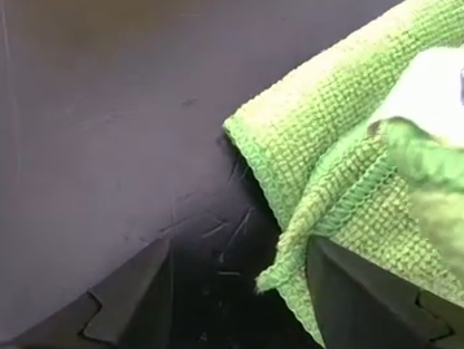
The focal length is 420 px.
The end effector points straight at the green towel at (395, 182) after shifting four centimetres to the right and two centimetres up.
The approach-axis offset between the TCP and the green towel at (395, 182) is one centimetre.
